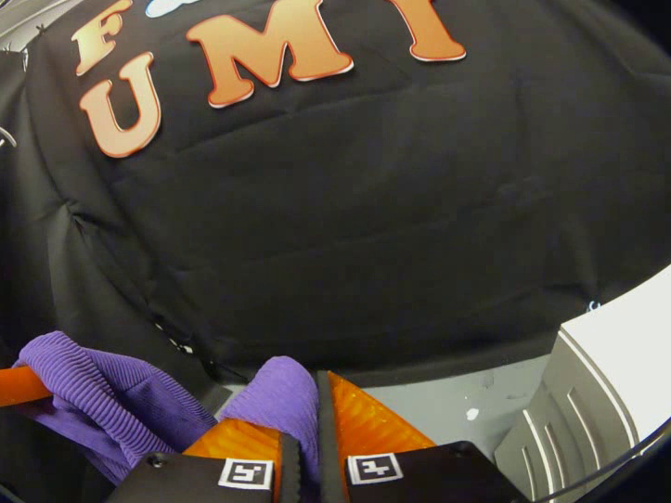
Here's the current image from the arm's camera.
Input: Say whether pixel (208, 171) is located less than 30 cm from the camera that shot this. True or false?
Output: false
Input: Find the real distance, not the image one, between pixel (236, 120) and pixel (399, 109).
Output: 37.9 cm
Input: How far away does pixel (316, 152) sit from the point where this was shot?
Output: 65.2 cm
